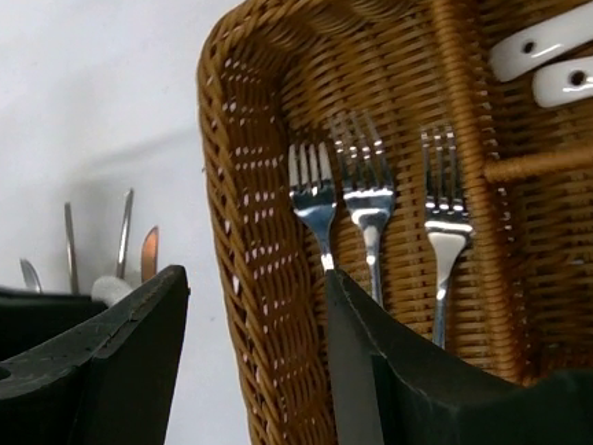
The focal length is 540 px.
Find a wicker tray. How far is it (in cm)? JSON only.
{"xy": [581, 274], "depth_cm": 23.7}
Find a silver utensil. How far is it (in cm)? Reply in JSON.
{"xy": [312, 188], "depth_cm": 28.6}
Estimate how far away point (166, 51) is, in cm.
36.5
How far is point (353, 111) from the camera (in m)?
0.285
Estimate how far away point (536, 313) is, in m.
0.244
